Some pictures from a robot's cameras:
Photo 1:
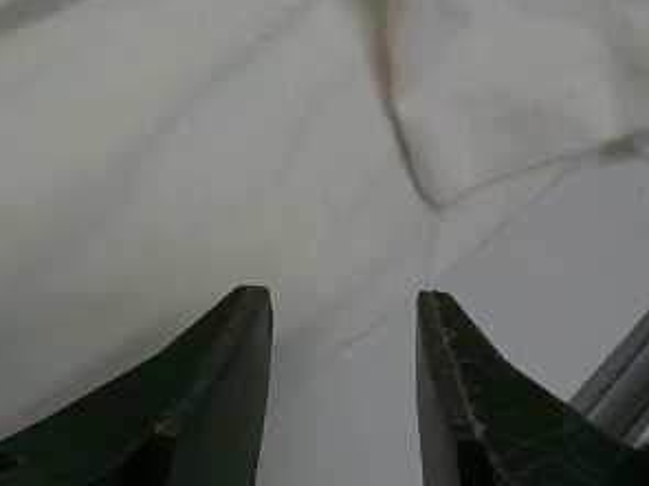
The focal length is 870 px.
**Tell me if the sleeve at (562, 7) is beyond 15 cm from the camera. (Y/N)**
Y

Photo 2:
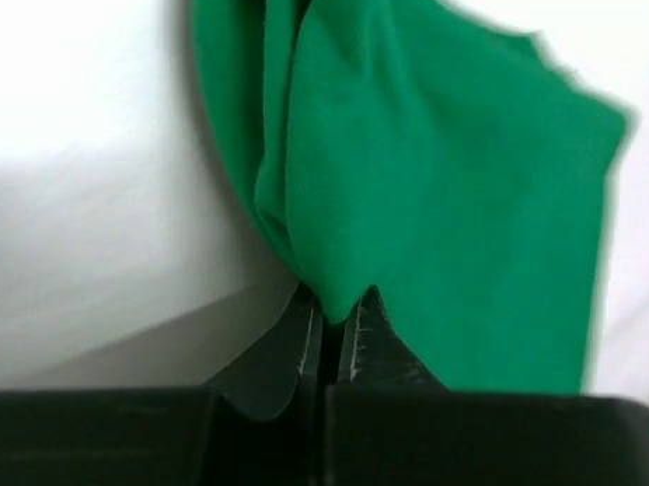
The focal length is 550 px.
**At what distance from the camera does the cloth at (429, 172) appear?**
19.3 cm

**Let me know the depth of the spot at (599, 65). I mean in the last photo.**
29.5 cm

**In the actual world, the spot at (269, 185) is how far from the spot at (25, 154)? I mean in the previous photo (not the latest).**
5.5 cm

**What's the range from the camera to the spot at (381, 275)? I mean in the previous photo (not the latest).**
22.3 cm

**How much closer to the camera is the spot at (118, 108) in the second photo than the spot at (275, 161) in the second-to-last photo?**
6.6 cm

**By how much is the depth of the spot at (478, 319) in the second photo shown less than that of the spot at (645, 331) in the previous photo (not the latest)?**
8.0 cm

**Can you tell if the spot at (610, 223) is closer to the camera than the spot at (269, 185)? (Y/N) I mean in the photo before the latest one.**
N

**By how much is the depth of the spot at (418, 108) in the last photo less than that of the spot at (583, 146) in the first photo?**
8.2 cm

